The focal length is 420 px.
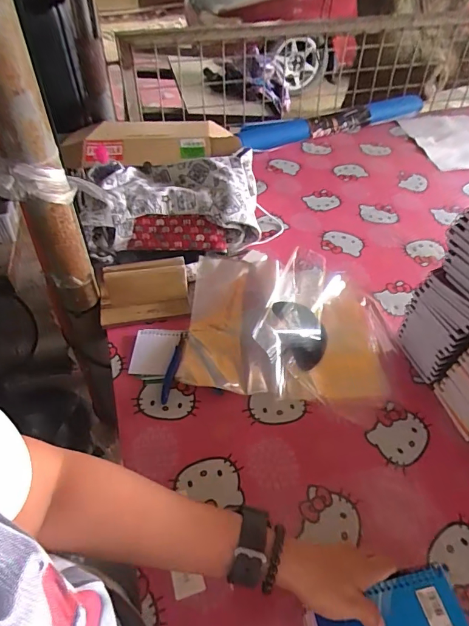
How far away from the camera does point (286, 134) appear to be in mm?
1100

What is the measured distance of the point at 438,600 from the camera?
388mm

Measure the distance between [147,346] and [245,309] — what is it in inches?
6.70

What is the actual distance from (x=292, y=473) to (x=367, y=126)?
1021 mm

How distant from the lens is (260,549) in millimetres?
353

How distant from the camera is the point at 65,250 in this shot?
61.1 centimetres

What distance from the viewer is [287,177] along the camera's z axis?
1014 mm

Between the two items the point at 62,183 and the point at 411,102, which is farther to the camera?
the point at 411,102

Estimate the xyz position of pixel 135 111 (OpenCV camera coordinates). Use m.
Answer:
(-0.260, -0.526, 1.106)

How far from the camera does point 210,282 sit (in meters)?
0.719

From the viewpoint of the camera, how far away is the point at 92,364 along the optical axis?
0.815m

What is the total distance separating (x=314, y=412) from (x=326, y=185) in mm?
598

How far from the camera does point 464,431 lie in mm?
560

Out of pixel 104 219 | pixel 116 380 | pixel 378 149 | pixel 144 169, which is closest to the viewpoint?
pixel 116 380

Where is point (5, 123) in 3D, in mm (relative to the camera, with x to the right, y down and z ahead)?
(-259, -214, 480)

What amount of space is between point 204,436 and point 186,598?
0.583ft

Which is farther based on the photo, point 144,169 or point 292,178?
point 292,178

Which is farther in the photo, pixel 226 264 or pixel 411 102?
pixel 411 102

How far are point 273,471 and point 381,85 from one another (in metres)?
1.169

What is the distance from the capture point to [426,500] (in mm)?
503

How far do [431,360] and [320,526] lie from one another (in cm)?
27.6

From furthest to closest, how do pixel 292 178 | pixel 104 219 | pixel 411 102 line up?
pixel 411 102 → pixel 292 178 → pixel 104 219

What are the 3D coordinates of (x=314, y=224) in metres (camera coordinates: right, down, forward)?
(0.166, -0.183, 0.879)
